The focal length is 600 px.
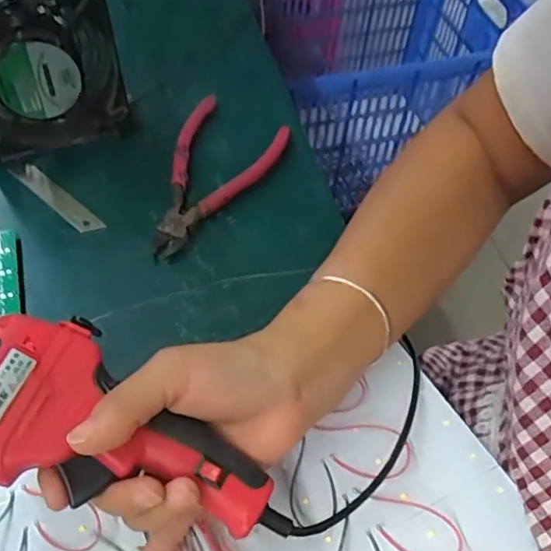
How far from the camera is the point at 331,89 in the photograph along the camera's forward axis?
1040 millimetres

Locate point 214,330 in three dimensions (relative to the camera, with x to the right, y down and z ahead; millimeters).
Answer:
(-40, 36, 389)

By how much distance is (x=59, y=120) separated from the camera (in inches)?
18.49

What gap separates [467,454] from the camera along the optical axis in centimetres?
33.8

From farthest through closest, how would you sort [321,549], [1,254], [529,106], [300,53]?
[300,53], [1,254], [529,106], [321,549]

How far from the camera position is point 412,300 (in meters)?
0.362

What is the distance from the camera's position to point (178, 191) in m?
0.455

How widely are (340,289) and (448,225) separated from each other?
3.39 inches

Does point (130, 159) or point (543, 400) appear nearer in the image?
point (543, 400)

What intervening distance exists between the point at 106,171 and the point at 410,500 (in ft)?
1.118

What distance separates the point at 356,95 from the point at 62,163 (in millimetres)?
697

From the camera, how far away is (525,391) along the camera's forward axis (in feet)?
0.916

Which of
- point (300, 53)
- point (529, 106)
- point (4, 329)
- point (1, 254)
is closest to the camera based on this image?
point (4, 329)

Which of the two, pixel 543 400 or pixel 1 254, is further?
pixel 1 254

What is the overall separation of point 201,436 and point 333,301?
0.103 metres

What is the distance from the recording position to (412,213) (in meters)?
0.359

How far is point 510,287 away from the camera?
0.338m

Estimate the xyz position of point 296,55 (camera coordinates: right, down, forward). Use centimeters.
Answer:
(4.2, -48.2, 140.1)

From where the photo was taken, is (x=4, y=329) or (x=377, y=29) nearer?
(x=4, y=329)

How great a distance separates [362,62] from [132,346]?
1295 mm

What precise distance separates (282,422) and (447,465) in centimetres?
10.6

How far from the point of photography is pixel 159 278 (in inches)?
16.47

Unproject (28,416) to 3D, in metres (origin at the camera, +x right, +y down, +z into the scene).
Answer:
(-0.109, 0.062, 0.251)
